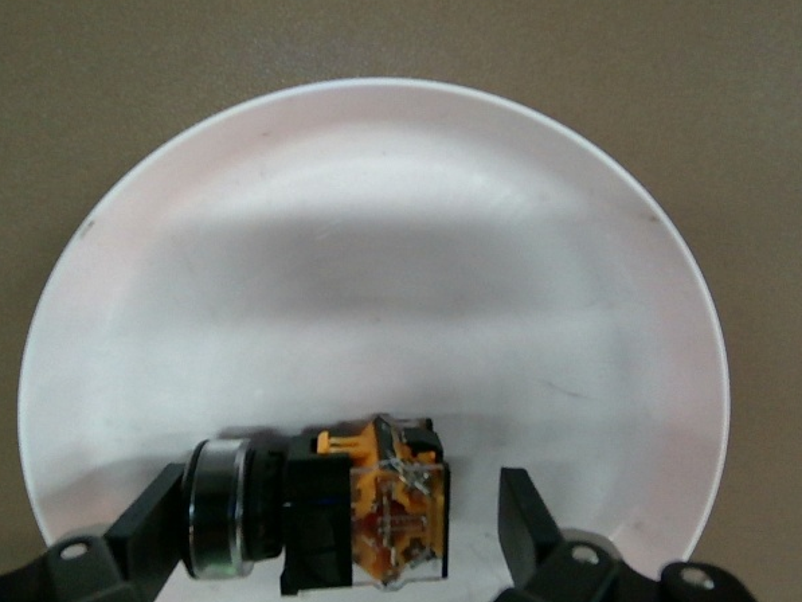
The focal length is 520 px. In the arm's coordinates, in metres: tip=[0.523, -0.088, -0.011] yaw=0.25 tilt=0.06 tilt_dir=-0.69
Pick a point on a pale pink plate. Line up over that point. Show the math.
Pale pink plate: at (356, 261)
Going straight down, the gripper lands at: (351, 480)
Error right in the image ~ 0.004 m
Error up in the image ~ 0.070 m
Image right, in the arm's axes = (cos(yaw), sin(yaw)) = (cos(0.25), sin(0.25)) = (0.969, 0.247)
Image up, in the arm's axes = (-sin(yaw), cos(yaw)) = (-0.247, 0.969)
Move = error right * image right + error up * image up = 0.004 * (0.969, 0.247) + 0.070 * (-0.247, 0.969) = (-0.013, 0.069) m
New position = tip + move = (0.523, -0.088) + (-0.013, 0.069) = (0.510, -0.019) m
Distance to move = sqrt((-0.013)**2 + 0.069**2) = 0.070 m
Lined up before moving (within 0.02 m)? 0.070 >= 0.02, so no
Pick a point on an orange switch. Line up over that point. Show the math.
Orange switch: at (356, 509)
Going straight down, the gripper lands at: (351, 480)
Error right in the image ~ 0.003 m
Error up in the image ~ 0.011 m (measured parallel to the ground, though from here the point appears below the landing spot)
Image right, in the arm's axes = (cos(yaw), sin(yaw)) = (cos(0.25), sin(0.25)) = (0.969, 0.247)
Image up, in the arm's axes = (-sin(yaw), cos(yaw)) = (-0.247, 0.969)
Move = error right * image right + error up * image up = 0.003 * (0.969, 0.247) + 0.011 * (-0.247, 0.969) = (0.000, 0.011) m
New position = tip + move = (0.523, -0.088) + (0.000, 0.011) = (0.523, -0.077) m
Distance to move = sqrt(0.000**2 + 0.011**2) = 0.011 m
Lined up before moving (within 0.02 m)? 0.011 < 0.02, so yes
